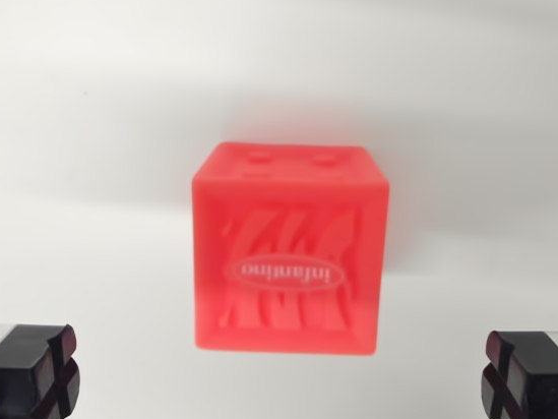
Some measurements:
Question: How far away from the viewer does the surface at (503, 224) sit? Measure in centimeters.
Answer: 19.6 centimetres

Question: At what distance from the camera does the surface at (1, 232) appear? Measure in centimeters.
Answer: 20.3 centimetres

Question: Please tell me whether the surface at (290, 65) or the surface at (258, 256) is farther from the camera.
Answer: the surface at (290, 65)

